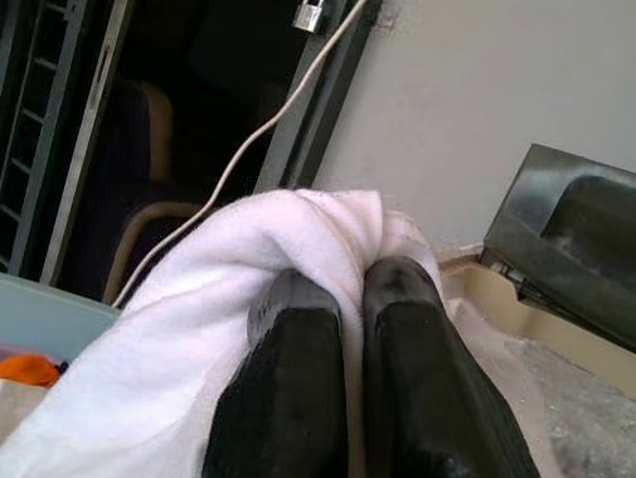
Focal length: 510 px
(1) What is the true 3D distance from the spot at (297,125) to the spot at (552,240)? A rough figure will do. Tell me briefly.
Solution: It's about 45 centimeters.
(2) What is the true 3D distance from the spot at (341,346) to the spot at (61,82)? A rough figure will do. Tell me briefly.
Solution: It's about 139 centimeters.
(3) What is the true 3D distance from the spot at (538,86) to the spot at (352,294)? A rough figure will do. Tell me briefly.
Solution: It's about 75 centimeters.
